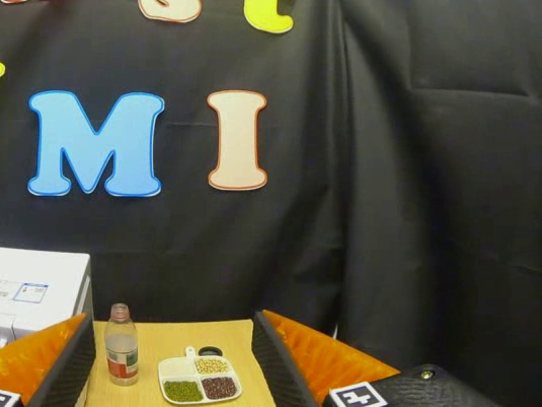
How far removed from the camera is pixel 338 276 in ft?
3.235

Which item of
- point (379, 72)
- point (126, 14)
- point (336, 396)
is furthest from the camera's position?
point (379, 72)

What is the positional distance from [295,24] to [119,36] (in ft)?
1.819

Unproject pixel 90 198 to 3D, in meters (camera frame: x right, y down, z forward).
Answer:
(-0.439, -0.010, 0.708)

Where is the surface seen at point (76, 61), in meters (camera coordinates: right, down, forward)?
(-0.463, -0.409, 0.630)

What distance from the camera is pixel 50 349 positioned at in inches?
3.59

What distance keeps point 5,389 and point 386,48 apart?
1.024 metres

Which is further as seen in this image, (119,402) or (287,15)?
(287,15)

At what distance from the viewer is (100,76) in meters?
0.668

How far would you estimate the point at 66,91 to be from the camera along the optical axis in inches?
24.94

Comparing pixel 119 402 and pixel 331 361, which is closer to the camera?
pixel 331 361

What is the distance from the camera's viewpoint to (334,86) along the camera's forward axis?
3.076 ft

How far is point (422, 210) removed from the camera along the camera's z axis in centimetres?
74.0

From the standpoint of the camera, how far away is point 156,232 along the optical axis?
2.608 ft

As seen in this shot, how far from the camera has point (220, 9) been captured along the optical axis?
0.786 metres

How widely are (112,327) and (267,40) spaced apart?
92.1cm

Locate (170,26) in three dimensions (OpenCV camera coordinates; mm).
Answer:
(-238, -543, 728)

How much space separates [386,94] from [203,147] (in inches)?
21.04

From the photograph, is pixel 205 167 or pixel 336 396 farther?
pixel 205 167

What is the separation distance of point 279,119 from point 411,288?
623 mm

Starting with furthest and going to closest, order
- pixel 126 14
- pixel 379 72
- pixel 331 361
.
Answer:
pixel 379 72
pixel 126 14
pixel 331 361

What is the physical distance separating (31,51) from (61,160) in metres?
0.348

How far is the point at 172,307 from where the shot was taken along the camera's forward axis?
0.844m
